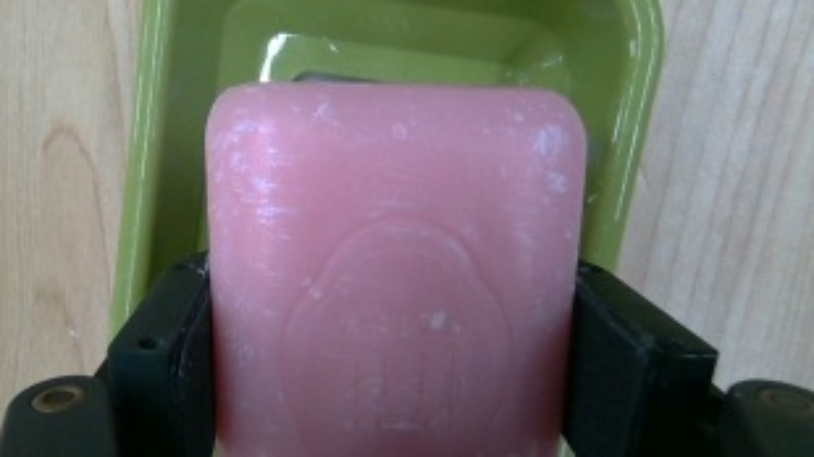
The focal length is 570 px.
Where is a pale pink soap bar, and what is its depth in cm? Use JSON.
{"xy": [395, 190], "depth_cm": 7.1}
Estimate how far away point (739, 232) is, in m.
0.132
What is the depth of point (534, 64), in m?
0.117
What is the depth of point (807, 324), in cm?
13.3
